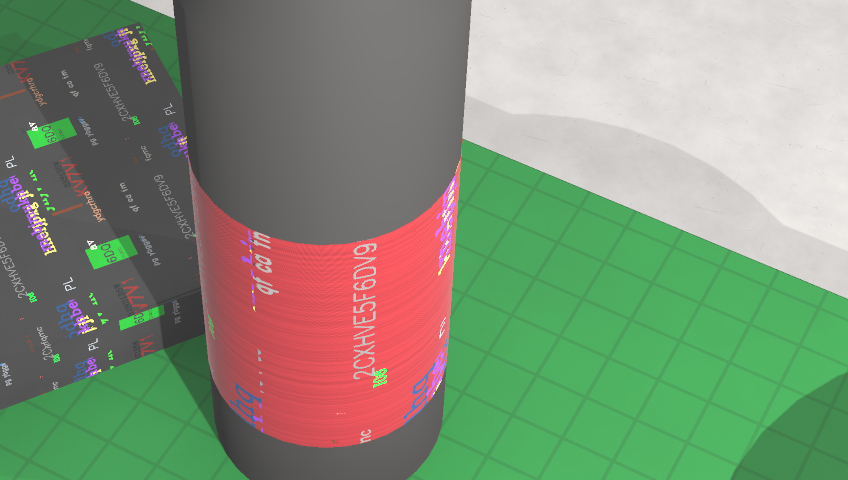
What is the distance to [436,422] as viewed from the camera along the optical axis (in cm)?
71.4

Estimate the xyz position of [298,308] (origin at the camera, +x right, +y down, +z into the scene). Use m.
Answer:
(-0.040, 0.022, 0.613)

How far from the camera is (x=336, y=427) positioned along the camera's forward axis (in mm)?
667

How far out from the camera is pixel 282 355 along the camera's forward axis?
2.088 ft

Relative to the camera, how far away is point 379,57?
0.53 meters

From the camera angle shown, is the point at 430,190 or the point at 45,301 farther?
the point at 45,301

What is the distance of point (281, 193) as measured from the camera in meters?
0.57

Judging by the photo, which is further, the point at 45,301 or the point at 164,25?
the point at 164,25

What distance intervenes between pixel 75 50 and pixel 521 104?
1294 millimetres

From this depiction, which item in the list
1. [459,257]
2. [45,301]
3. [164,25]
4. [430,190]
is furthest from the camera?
[164,25]

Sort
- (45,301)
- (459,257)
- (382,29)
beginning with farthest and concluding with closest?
1. (459,257)
2. (45,301)
3. (382,29)

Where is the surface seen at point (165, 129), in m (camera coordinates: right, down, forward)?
(-0.106, -0.045, 0.783)

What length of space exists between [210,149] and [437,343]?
0.13m

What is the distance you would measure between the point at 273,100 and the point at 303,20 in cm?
2.9

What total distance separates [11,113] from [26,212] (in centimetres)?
5.4

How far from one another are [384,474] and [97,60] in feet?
0.75

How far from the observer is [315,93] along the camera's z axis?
1.752ft

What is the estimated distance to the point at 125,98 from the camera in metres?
0.79

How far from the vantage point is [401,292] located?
61.9cm

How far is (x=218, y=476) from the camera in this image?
0.71 m

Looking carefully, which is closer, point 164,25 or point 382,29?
point 382,29

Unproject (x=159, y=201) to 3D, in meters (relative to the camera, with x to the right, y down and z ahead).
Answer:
(-0.105, -0.015, 0.759)

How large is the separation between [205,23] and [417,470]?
24.3cm
